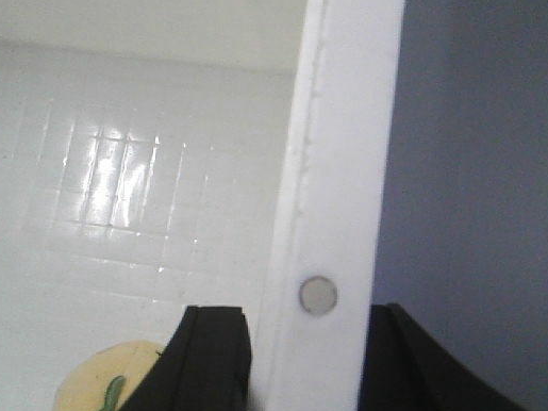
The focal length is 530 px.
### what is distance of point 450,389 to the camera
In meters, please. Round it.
0.08

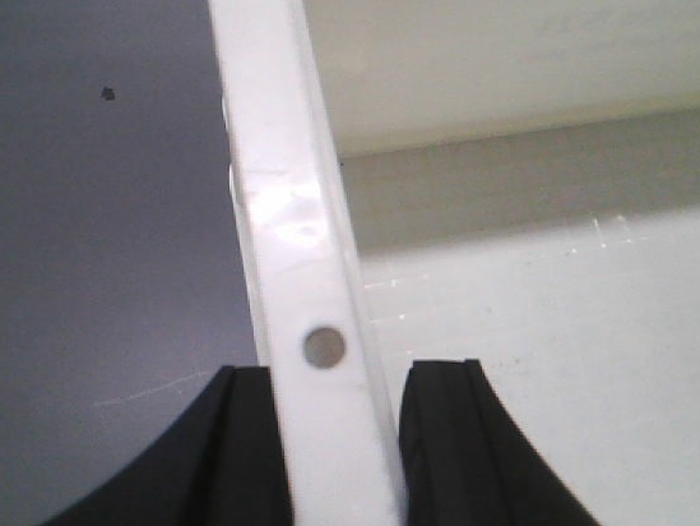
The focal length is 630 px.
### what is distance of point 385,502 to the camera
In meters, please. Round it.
0.09

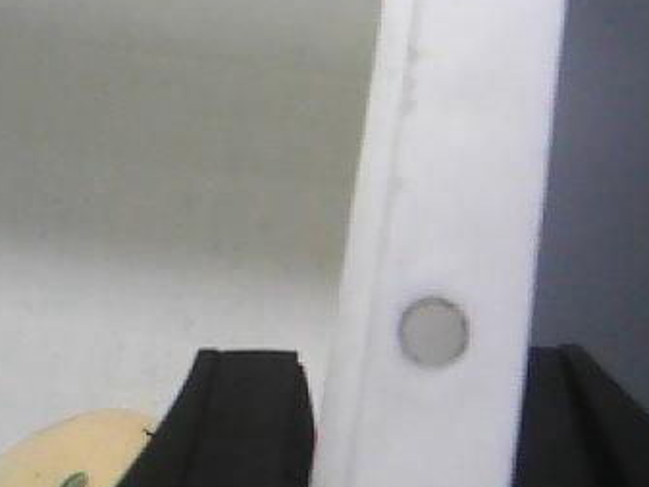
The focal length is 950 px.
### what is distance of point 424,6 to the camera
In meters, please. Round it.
0.09

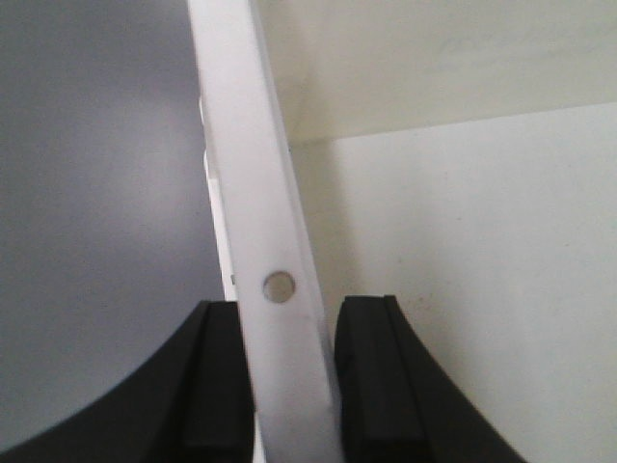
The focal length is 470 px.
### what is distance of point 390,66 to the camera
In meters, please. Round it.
0.27

